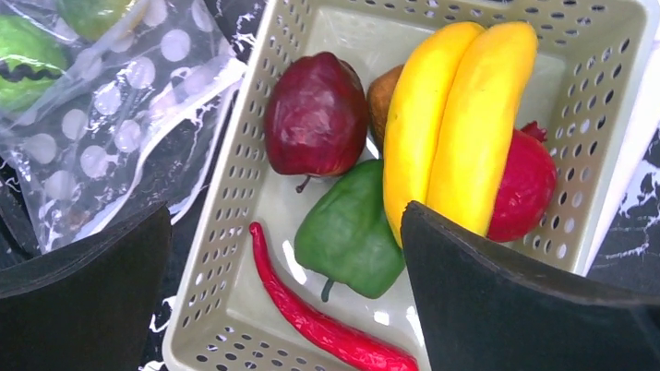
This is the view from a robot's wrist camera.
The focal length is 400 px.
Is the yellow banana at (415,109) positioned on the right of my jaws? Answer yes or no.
yes
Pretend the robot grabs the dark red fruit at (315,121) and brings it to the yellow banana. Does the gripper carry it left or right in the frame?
right
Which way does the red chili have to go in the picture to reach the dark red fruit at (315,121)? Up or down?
up
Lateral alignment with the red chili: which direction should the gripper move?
right
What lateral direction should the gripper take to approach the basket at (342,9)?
right
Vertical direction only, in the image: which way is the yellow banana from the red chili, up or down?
up
